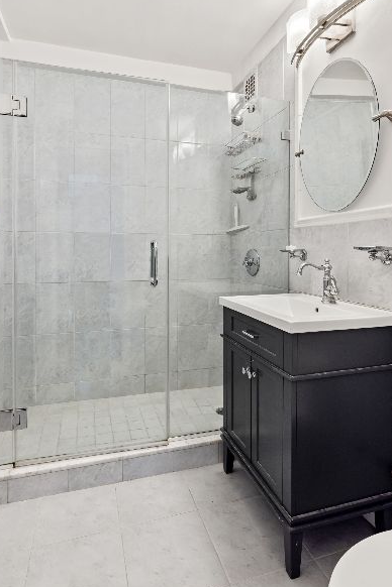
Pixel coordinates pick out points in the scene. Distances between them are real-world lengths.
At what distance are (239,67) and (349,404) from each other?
2.52 meters

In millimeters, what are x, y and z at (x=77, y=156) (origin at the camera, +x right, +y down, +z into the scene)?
(-697, -807, 1974)

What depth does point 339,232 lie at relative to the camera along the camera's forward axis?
1.67 m

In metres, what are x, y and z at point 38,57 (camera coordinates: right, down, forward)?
(-1.10, -1.66, 2.29)

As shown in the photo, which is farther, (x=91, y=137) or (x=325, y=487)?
(x=91, y=137)

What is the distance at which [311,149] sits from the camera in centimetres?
182

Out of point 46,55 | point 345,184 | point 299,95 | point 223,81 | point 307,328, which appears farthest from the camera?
point 223,81

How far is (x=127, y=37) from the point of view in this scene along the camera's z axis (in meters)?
2.24

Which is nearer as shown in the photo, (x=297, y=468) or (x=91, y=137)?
(x=297, y=468)

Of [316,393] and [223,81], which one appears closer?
[316,393]

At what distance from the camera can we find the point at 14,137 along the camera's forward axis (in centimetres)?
176

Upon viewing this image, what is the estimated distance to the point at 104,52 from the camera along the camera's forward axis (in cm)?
242

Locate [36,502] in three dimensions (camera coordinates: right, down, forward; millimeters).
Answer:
(-725, 941, 1667)

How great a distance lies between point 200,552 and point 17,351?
4.32ft

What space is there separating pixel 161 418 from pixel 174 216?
1.18 meters

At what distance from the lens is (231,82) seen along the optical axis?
275 centimetres

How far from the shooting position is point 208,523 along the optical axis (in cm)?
156

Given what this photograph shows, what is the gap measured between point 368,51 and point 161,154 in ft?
3.75

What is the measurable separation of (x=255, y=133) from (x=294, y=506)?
1910 millimetres

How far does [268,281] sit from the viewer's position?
7.11 feet

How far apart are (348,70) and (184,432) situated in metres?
1.99

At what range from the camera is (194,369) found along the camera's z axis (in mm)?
2307

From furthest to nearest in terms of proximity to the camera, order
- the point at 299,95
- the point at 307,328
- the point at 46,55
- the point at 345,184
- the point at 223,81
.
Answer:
the point at 223,81, the point at 46,55, the point at 299,95, the point at 345,184, the point at 307,328
